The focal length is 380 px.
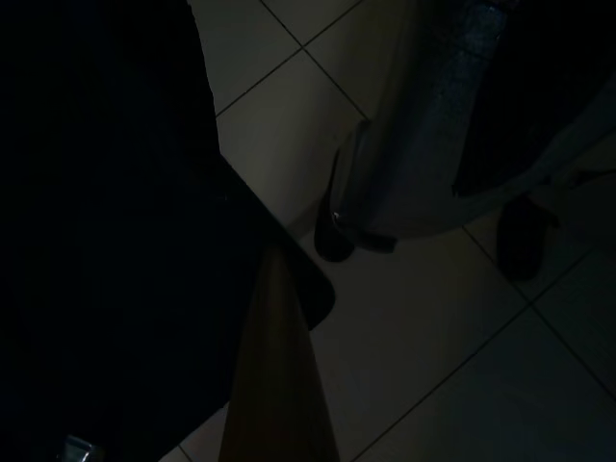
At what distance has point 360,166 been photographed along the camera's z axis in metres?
0.241

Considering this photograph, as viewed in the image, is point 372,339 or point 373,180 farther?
point 372,339

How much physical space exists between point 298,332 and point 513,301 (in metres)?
0.498

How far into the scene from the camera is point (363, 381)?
59.5cm

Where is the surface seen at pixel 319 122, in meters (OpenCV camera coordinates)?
(0.019, -0.195, 0.632)

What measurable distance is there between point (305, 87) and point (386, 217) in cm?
45.4

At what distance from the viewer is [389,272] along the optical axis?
1.995ft

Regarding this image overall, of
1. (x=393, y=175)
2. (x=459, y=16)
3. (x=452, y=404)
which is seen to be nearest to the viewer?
(x=459, y=16)

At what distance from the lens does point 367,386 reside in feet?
1.950

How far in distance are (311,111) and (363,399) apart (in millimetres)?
470

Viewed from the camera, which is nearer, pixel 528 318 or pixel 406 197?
pixel 406 197

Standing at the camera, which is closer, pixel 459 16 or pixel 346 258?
pixel 459 16

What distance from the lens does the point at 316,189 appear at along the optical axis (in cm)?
62.2

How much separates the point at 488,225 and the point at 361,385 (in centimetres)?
32.3

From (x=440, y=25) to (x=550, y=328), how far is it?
2.008 feet

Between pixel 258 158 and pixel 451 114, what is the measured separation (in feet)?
1.643

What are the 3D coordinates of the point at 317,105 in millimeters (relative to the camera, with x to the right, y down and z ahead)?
(16, -225, 635)

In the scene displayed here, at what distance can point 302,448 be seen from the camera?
0.394 feet

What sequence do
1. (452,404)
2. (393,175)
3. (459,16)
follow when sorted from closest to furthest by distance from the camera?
1. (459,16)
2. (393,175)
3. (452,404)

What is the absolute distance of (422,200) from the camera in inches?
8.89

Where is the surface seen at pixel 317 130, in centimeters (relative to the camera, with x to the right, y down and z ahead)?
(1.6, -18.2, 63.1)

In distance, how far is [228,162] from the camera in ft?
2.059

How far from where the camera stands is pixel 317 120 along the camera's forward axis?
2.074 feet
